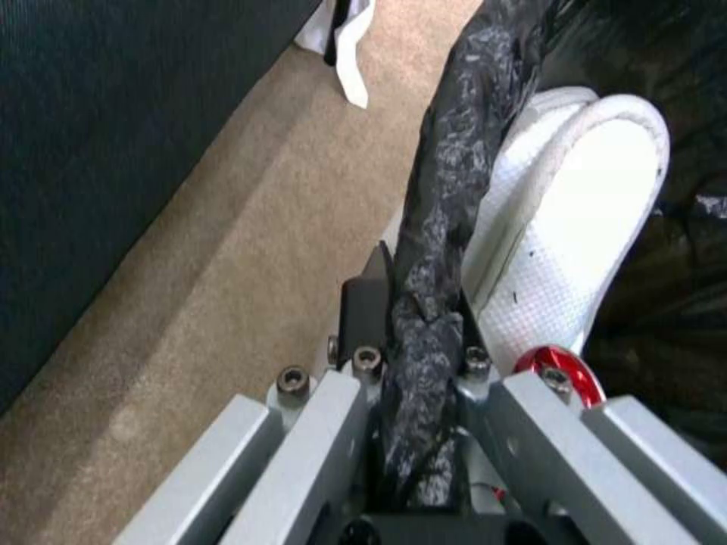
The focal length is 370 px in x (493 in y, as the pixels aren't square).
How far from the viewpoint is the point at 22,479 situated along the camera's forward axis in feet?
1.07

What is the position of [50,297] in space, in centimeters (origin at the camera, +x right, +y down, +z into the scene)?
(-15.6, 1.1, 18.5)

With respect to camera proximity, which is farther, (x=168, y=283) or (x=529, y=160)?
(x=168, y=283)

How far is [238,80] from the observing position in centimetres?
28.8

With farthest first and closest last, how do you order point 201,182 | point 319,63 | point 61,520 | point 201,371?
point 319,63 → point 201,182 → point 201,371 → point 61,520

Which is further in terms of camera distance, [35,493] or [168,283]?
[168,283]

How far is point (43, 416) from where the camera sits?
13.70 inches

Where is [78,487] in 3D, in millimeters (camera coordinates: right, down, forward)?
(-260, 150, 338)

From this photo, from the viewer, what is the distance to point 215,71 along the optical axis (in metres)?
0.25

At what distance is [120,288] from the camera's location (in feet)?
1.35

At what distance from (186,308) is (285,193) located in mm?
181

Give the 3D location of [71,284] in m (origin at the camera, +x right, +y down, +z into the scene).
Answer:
(-0.154, 0.006, 0.195)

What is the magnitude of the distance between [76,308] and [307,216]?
34.0 cm

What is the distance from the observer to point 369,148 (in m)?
0.62

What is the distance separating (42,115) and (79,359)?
30.6cm

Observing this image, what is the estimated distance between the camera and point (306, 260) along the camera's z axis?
0.50 metres

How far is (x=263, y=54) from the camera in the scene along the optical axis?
319mm

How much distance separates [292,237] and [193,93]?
0.917 feet

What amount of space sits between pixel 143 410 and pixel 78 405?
0.188ft

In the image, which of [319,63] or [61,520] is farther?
[319,63]

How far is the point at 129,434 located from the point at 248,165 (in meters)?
0.29

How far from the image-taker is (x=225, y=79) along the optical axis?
0.875 feet

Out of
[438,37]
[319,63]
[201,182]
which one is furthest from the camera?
[438,37]
